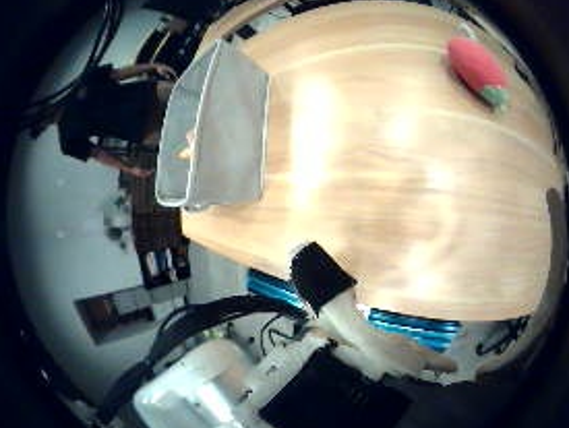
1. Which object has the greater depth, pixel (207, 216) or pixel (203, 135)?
pixel (207, 216)
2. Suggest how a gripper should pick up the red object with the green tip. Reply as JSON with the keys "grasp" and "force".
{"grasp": "close the jaws across its narrower width, near the middle of the red body", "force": "gentle but firm enough to keep it from slipping"}
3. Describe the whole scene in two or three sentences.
A fisheye view looks over a light wooden table with a grey open-topped bin and a red object with a green tip on it. Parts of the robot's gripper show near the bottom of the view. A person in dark clothes is in the background, with a white wall behind.
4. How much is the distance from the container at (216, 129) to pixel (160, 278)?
292.0 cm
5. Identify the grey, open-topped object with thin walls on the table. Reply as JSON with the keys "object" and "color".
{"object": "bin", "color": "grey"}
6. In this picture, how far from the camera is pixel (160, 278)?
202.0 cm
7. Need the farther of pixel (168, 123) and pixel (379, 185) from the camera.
pixel (168, 123)
